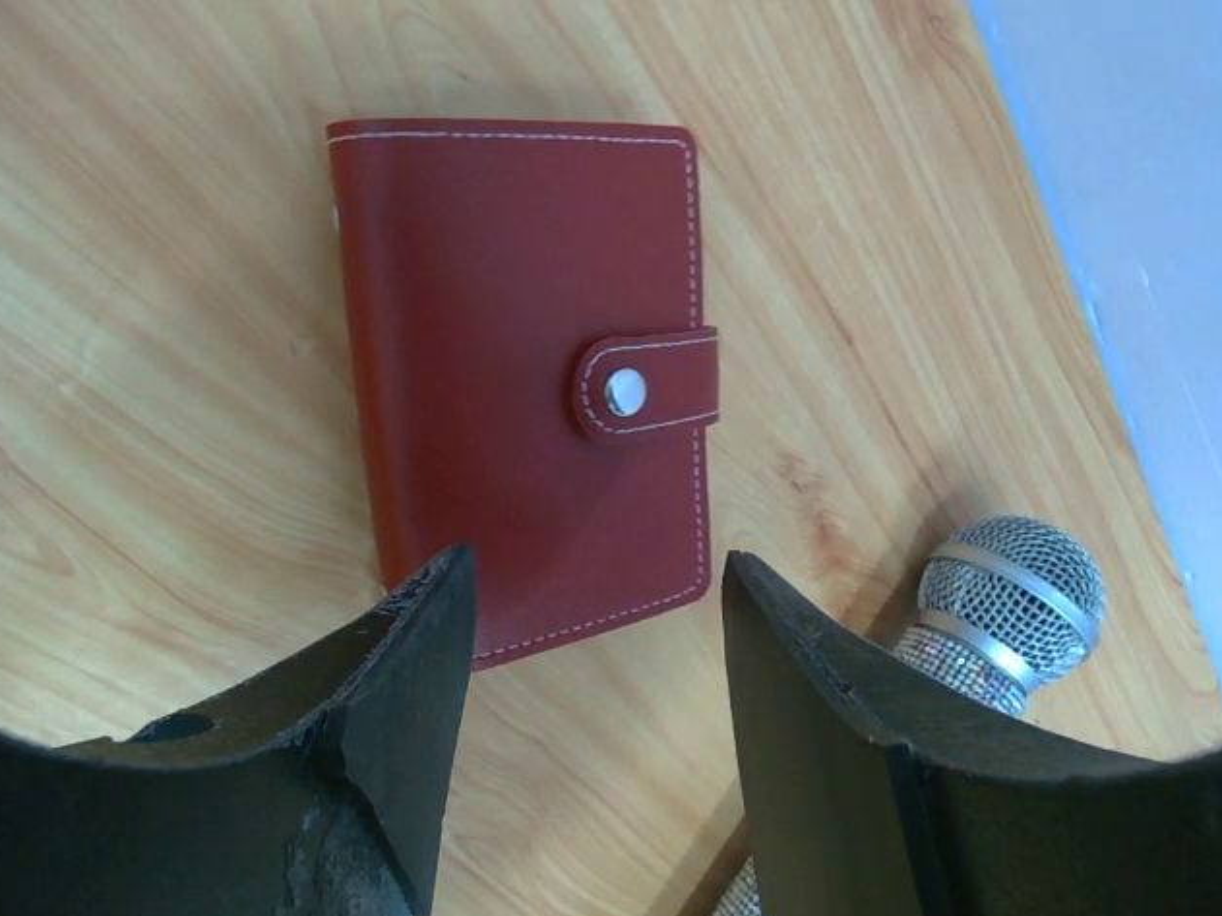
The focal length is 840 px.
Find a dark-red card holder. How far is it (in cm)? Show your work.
Pixel: (514, 368)
Endpoints: (508, 121), (568, 644)
Size in the image = √((568 − 508)² + (644 − 121)²) = 526 px
Actual size ≈ 10.4 cm
Depth = focal length × actual size / size in the image = 840 × 10.4 / 526 = 16.6 cm
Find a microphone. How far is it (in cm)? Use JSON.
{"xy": [1009, 581], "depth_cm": 23.3}
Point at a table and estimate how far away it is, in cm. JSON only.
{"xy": [61, 293], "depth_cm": 13.6}
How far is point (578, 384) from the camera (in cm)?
16.6
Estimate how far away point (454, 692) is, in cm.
12.6
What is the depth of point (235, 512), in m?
0.157
